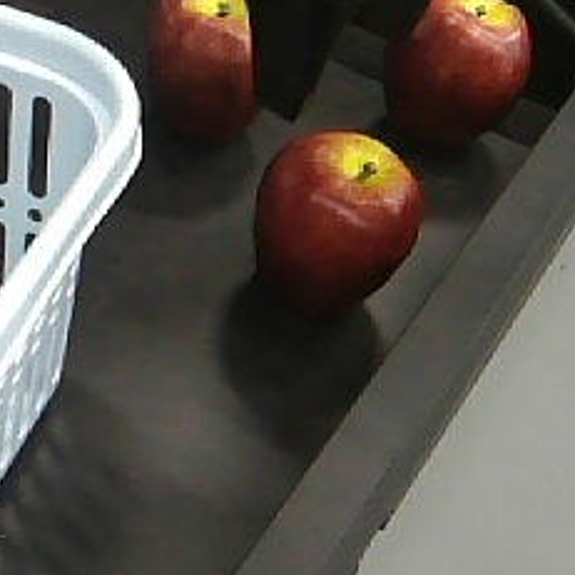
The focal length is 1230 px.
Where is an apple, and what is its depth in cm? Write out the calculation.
Position in the image: (339, 205)
Endpoints: (268, 282), (394, 155)
Apparent span = sqrt((394 - 268)**2 + (282 - 155)**2) = 179 px
Physical span ~ 8.1 cm
Distance = focal length * physical span / apparent span = 1230 * 8.1 / 179 = 55.7 cm
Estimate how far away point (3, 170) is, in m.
0.490
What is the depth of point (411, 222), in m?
0.550
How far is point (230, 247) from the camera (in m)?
0.616
